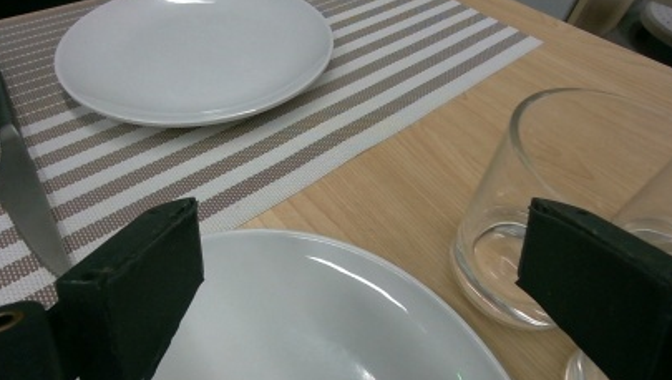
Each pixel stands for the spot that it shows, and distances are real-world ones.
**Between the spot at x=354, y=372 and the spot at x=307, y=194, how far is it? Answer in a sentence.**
Measured point to point, the spot at x=307, y=194 and the spot at x=354, y=372 are 98 mm apart.

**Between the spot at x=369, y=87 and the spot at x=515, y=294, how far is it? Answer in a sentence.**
Measured point to point, the spot at x=515, y=294 and the spot at x=369, y=87 are 180 mm apart.

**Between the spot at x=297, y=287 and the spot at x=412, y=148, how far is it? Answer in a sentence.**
Measured point to point, the spot at x=412, y=148 and the spot at x=297, y=287 are 125 mm apart.

